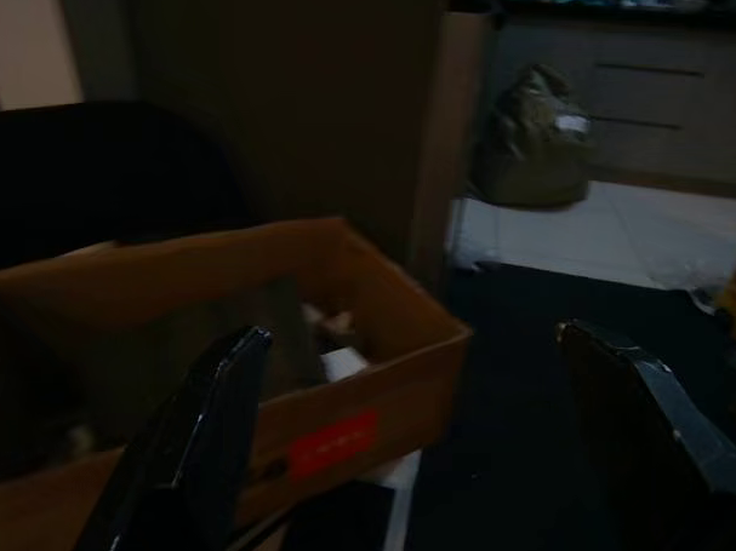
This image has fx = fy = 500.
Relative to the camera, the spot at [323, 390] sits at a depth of 17.6 inches.
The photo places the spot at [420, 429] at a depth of 22.9 inches.
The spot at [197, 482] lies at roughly 2.8 inches from the camera.
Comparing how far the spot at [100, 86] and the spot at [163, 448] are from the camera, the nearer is the spot at [163, 448].
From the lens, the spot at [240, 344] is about 3.7 inches away.
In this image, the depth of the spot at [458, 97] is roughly 27.8 inches.
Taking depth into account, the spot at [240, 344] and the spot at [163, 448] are 1.1 inches apart.
